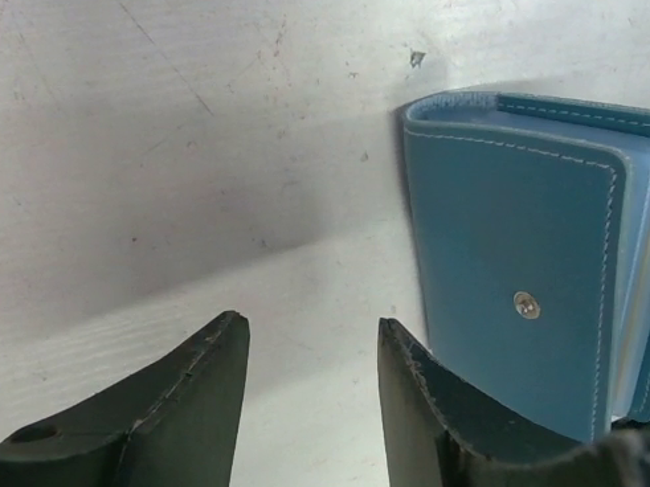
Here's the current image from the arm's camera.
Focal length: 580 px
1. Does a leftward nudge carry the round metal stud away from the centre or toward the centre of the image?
Toward the centre
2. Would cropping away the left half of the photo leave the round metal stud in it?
Yes
